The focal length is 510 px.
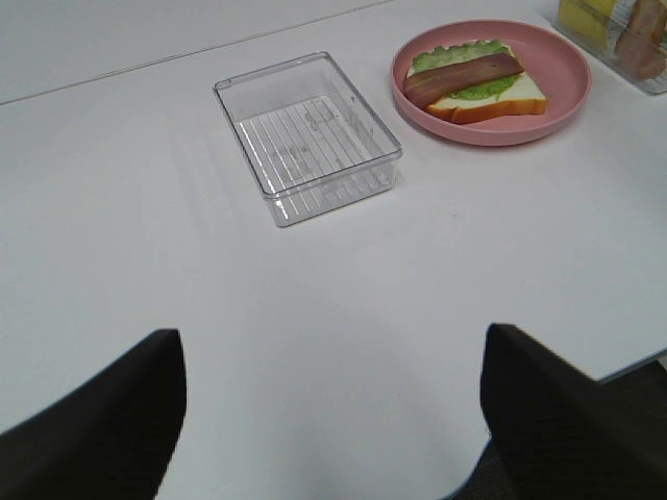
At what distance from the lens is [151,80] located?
64.7 centimetres

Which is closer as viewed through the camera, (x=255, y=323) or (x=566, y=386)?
(x=566, y=386)

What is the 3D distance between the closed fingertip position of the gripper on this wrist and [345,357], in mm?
274

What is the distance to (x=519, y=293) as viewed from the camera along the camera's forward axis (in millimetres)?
413

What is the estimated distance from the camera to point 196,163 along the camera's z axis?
542 millimetres

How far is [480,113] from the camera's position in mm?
538

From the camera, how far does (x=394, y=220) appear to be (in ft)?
1.549

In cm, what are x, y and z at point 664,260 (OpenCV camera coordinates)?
(27.2, 2.8, 42.4)

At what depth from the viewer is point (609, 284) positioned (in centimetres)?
41.3

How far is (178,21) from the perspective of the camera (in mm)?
742

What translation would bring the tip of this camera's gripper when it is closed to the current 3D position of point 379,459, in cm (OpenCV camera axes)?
(3.2, 12.0, 21.7)

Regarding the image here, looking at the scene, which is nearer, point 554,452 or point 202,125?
point 554,452

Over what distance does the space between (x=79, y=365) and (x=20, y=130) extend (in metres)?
0.338

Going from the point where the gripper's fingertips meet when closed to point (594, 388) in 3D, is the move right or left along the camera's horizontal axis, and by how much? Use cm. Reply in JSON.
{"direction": "right", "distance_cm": 4.5}

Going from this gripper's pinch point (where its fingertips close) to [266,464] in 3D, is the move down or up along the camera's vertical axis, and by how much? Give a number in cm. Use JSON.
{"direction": "down", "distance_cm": 12.5}

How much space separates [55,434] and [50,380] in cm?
37.0

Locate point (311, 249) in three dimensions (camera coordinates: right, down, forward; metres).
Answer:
(-0.018, 0.020, 0.457)

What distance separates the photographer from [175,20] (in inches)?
29.31

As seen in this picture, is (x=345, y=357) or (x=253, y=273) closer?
(x=345, y=357)

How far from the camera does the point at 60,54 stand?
70.4 cm

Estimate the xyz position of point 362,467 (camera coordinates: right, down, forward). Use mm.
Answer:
(20, 156, 336)

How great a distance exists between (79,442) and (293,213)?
1.306 feet

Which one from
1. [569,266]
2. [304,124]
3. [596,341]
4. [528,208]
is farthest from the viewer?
[304,124]

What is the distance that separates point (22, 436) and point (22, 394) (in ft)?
1.229

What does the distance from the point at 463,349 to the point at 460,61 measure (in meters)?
0.334

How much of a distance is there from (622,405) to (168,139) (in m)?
0.553

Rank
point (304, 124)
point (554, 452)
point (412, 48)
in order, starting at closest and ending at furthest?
point (554, 452) < point (304, 124) < point (412, 48)
